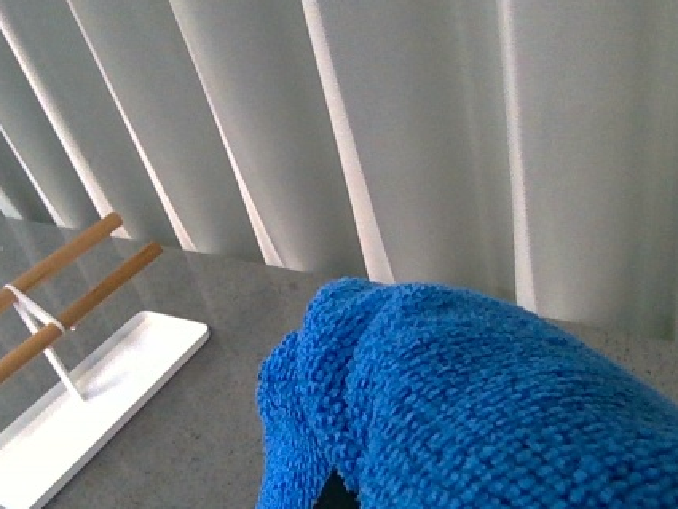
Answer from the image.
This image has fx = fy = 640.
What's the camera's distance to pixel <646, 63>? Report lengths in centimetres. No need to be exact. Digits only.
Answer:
44
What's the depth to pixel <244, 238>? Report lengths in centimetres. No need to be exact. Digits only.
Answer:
78
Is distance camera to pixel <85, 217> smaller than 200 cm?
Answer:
yep
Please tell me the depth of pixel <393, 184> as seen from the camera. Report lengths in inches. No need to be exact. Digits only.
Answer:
23
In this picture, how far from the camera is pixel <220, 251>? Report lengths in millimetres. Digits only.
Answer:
811
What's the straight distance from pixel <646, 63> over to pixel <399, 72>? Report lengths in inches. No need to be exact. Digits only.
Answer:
7
